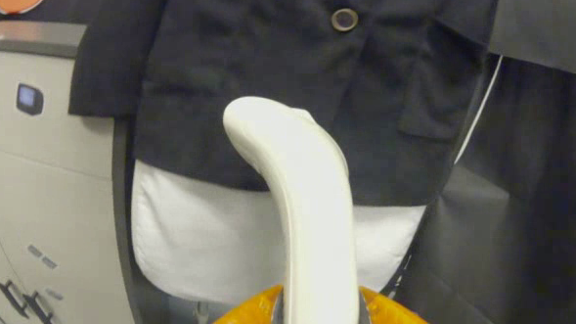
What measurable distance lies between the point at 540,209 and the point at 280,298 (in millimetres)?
842

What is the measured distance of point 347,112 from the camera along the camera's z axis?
0.304 meters

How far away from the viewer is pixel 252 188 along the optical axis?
0.286 meters

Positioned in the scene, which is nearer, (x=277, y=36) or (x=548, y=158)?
(x=277, y=36)

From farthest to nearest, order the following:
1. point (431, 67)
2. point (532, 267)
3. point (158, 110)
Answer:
1. point (532, 267)
2. point (431, 67)
3. point (158, 110)

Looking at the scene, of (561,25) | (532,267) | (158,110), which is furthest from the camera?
(532,267)

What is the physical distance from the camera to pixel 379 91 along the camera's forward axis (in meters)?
0.301

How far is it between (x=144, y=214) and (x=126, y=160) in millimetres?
63

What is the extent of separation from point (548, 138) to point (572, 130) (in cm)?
8.8

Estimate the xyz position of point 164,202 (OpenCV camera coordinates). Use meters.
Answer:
(-0.115, 0.042, 0.275)

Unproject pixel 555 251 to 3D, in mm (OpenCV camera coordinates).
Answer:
(668, 265, 546)

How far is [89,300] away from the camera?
1.137 feet

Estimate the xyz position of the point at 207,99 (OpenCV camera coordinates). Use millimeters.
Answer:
(-68, -59, 253)

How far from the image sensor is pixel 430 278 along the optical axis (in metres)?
0.919

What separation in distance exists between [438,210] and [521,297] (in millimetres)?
442

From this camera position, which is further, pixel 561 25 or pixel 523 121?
pixel 523 121

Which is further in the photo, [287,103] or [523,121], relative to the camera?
[523,121]

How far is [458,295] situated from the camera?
80.8 centimetres

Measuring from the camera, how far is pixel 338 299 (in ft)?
0.350

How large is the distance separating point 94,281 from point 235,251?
0.748ft

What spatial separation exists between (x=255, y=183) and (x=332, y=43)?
0.162 metres

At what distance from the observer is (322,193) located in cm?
13.7

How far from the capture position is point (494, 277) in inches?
28.10
